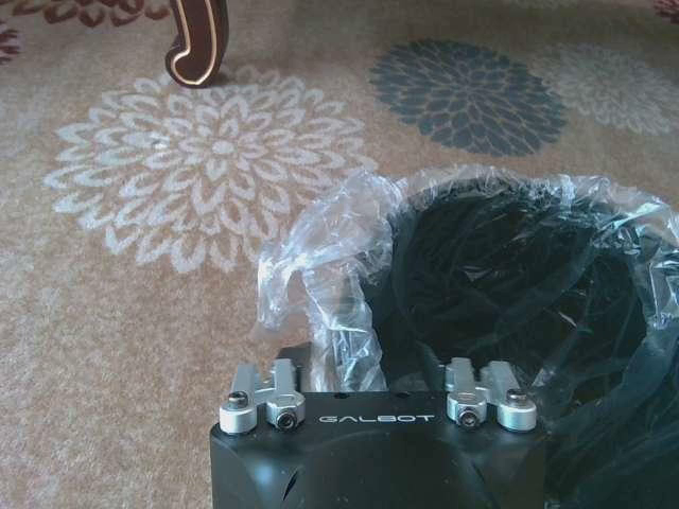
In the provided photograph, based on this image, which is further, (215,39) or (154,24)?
(154,24)

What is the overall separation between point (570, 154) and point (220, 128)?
582mm

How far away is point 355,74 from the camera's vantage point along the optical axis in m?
0.771

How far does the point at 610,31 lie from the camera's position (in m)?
1.031

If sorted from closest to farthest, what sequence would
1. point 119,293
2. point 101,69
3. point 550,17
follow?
point 119,293, point 101,69, point 550,17

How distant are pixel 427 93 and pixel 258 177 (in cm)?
37.6

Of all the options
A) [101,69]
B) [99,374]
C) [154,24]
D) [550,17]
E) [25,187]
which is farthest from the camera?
[550,17]

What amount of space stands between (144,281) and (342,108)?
1.405 ft

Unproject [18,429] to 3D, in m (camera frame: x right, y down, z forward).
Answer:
(-0.286, 0.151, 0.368)

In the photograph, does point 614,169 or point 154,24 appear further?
point 154,24

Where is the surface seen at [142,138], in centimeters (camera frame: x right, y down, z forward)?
(-28.8, -17.6, 60.2)

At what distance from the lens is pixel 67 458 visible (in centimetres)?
36.0

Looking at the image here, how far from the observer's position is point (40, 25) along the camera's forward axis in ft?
2.405

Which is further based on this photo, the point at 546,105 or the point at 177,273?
the point at 546,105

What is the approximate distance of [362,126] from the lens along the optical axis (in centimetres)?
68.3

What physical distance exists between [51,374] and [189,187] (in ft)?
0.899

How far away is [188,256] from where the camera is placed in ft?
1.629

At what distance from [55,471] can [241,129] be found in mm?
485

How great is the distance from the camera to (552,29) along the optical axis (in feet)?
3.262

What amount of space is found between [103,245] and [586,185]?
49.0 centimetres

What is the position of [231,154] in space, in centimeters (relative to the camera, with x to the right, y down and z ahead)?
(-15.9, -15.4, 60.7)

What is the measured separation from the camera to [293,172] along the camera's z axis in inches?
23.67

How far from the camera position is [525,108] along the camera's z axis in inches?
30.62
